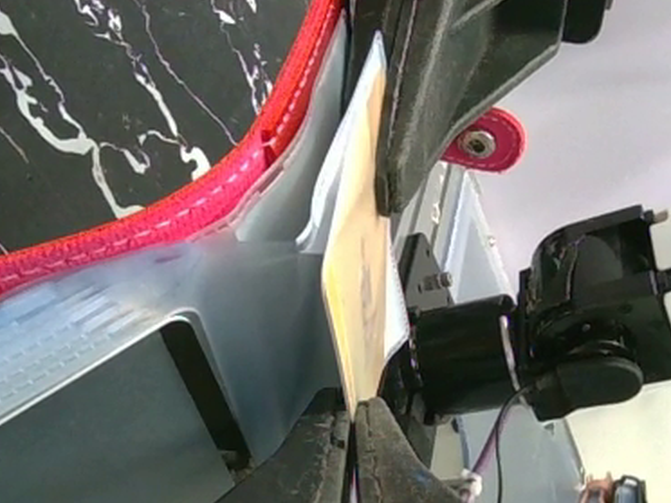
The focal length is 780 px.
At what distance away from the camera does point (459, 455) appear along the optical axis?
19.21 inches

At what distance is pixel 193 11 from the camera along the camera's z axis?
1.063 ft

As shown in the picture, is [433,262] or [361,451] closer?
[361,451]

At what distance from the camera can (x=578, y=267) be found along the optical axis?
1.277 feet

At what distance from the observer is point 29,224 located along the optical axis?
0.701ft

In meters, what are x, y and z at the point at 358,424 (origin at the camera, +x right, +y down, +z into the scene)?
(0.004, 0.027, 0.121)

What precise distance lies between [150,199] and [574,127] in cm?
47.4

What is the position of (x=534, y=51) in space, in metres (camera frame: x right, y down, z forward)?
(0.048, -0.048, 0.190)

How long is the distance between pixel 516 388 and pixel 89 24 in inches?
10.36

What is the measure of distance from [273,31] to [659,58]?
0.356 metres

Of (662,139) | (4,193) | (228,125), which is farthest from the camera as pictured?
(662,139)

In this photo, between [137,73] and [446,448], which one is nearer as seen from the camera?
[137,73]

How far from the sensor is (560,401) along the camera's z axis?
38.2 centimetres

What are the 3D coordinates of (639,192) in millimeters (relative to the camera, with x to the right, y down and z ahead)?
(263, -51, 672)

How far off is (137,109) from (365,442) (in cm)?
19.1

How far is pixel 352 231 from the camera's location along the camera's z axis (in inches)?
5.36

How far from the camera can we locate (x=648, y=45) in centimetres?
60.3

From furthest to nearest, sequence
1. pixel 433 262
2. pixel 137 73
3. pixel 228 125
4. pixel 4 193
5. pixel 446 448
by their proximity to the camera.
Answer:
pixel 433 262, pixel 446 448, pixel 228 125, pixel 137 73, pixel 4 193

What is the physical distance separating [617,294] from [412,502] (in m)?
0.303

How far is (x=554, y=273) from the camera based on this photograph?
397 mm

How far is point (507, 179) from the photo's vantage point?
2.277ft

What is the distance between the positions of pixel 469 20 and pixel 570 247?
0.851ft

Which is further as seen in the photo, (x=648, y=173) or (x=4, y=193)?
(x=648, y=173)
